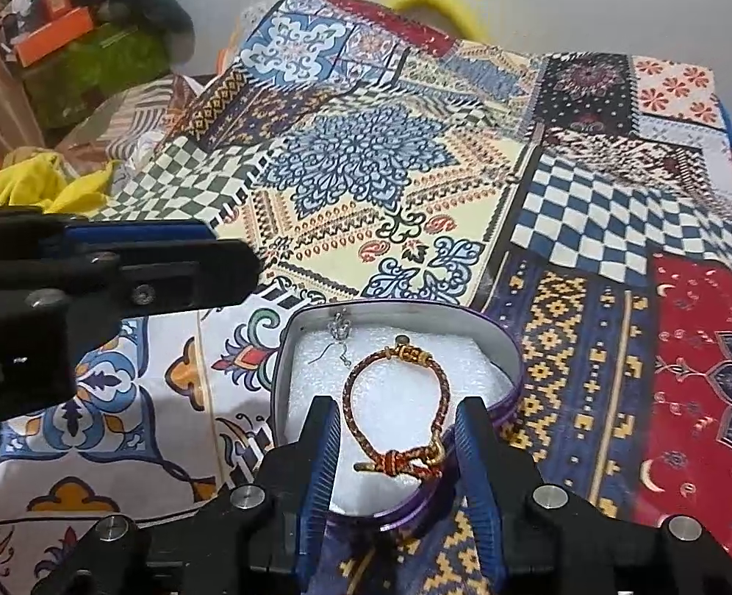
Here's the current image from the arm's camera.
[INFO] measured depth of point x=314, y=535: 0.073 m.
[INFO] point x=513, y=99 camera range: 0.540 m.
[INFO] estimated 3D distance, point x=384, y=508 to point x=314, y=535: 0.064 m.
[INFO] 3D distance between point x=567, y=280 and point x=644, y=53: 1.209 m.
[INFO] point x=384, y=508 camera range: 0.131 m.
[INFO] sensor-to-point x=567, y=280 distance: 0.223 m.
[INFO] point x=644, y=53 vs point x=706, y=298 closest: Point x=706, y=298.
